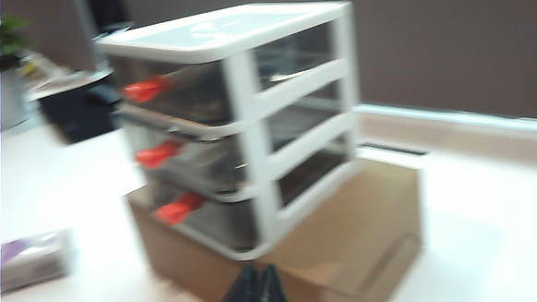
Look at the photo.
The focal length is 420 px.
The distance between the lens and the pack at (32, 259) is four hundred twenty-eight millimetres.
The lateral correction needed for the pack at (32, 259) is to the left.
